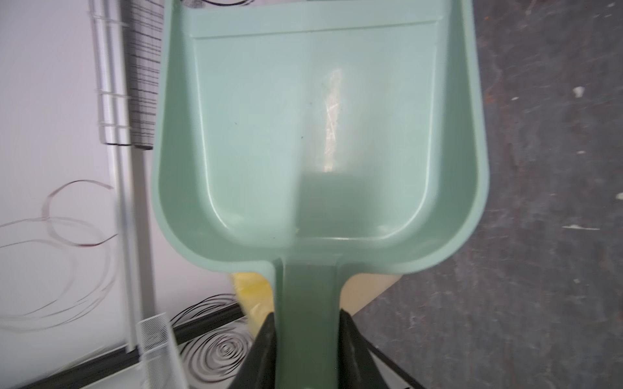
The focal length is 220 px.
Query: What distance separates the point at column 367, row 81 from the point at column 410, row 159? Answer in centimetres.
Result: 4.6
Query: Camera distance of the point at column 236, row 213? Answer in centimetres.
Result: 12.7
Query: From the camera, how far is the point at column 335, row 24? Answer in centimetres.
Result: 11.7
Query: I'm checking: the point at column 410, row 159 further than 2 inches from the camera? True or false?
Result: true
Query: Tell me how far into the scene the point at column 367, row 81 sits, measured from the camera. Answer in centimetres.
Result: 11.9
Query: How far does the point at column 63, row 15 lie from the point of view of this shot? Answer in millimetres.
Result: 352
